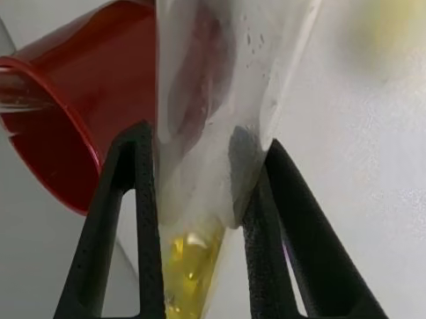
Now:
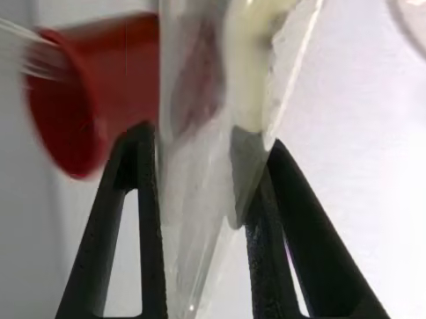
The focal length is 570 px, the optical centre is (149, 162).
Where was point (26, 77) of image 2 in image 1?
[13, 127]
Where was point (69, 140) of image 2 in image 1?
[83, 178]
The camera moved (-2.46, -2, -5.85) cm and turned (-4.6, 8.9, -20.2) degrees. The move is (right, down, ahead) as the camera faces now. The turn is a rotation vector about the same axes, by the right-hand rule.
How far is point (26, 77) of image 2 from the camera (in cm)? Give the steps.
In image 1: (13, 127)
Lens distortion: small
Corrected for the turn = (13, 127) rotated by (4.6, -8.9, 20.2) degrees = (-55, 15)
Shift in x = -55 - 26 = -81 px
Pixels from centre = -55 - 149 = -204 px
Depth = (focal length * move right - pixels from centre * move ahead) / shift = (570 * (-2.46) - (-204) * (-5.85)) / (-81) = (-1402.2 - 1193.4) / (-81) = -2595.6 / (-81) = 32.0 cm
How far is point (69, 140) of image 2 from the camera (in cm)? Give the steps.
In image 1: (83, 178)
Lens distortion: small
Corrected for the turn = (83, 178) rotated by (4.6, -8.9, 20.2) degrees = (-1, 92)
Shift in x = -1 - 69 = -70 px
Pixels from centre = -1 - 149 = -150 px
Depth = (focal length * move right - pixels from centre * move ahead) / shift = (570 * (-2.46) - (-150) * (-5.85)) / (-70) = (-1402.2 - 877.5) / (-70) = -2279.7 / (-70) = 32.6 cm
